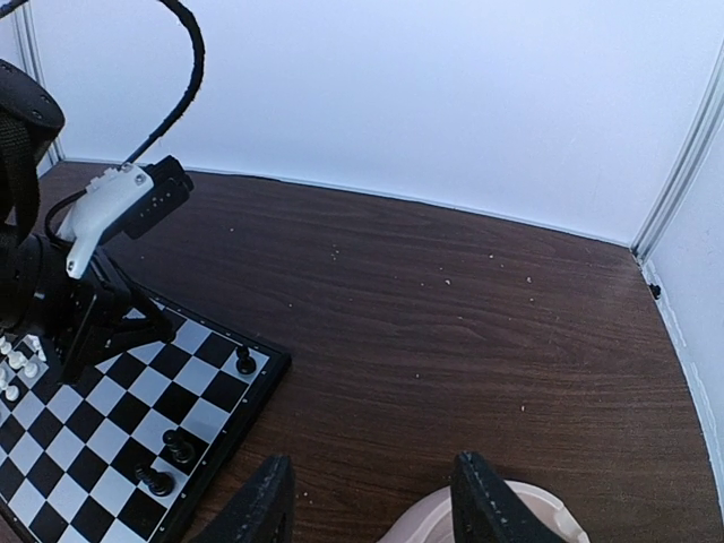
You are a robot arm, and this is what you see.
Please tell me how far I should go up or down in the gripper's own frame to center on the black pawn seen at (160, 483).
A) down 141 millimeters B) up 141 millimeters
A
The black pawn seen at (160, 483), relative to the gripper: left side or right side?
A) right B) left
B
What is the forward (approach-axis) distance from the jaw tips to the small black-and-pale-grey checked chessboard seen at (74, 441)?
A) 93 millimeters B) 66 millimeters
A
distance camera the black pawn seen at (160, 483)
A) 389 millimeters B) 696 millimeters C) 217 millimeters D) 1246 millimeters
C
Horizontal and vertical move so the jaws point at the small black-and-pale-grey checked chessboard?
A) left 248 millimeters, up 140 millimeters B) right 248 millimeters, down 140 millimeters C) left 248 millimeters, down 140 millimeters D) right 248 millimeters, up 140 millimeters
C
